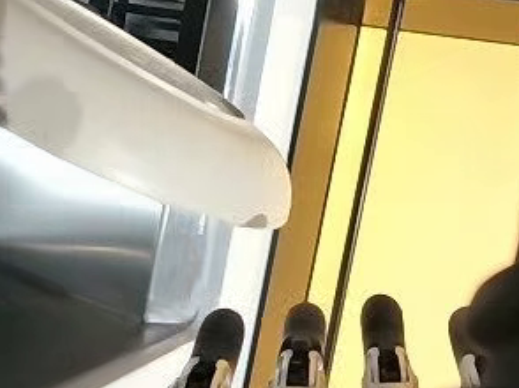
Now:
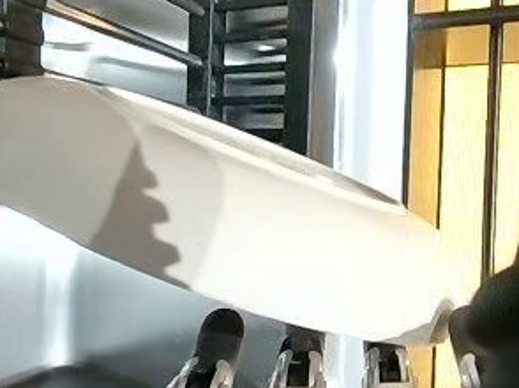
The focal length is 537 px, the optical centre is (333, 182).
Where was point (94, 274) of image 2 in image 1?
out of view
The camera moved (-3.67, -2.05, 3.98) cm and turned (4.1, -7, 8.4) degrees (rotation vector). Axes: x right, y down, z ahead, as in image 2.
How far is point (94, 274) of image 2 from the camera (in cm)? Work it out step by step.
In image 1: out of view, so can't triangulate
Depth ≈ 43.3 cm
